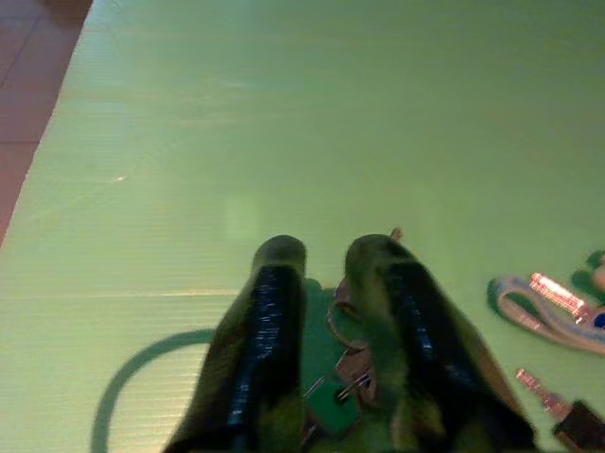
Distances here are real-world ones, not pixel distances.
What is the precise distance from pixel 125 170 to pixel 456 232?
0.163 meters

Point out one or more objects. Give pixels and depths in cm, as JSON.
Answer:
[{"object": "keys", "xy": [341, 373], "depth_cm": 13.9}]

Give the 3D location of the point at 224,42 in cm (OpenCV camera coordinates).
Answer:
(-5.0, -11.8, 24.2)

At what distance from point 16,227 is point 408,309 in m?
0.178

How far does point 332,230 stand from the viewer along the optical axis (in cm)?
17.5

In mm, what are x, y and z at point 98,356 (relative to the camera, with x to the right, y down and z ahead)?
(-77, 49, 142)

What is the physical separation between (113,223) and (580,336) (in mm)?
200

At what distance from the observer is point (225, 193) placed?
7.19 inches

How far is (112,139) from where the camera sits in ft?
0.644

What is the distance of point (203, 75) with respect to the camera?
0.739 ft

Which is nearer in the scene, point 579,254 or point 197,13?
point 579,254

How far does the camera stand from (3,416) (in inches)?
5.15

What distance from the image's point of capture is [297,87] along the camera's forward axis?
8.86 inches

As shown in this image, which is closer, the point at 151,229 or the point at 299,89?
the point at 151,229

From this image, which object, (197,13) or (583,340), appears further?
(197,13)

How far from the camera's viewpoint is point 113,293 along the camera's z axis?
6.10 inches

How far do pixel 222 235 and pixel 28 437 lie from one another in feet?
0.320

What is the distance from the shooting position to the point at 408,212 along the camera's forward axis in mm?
182
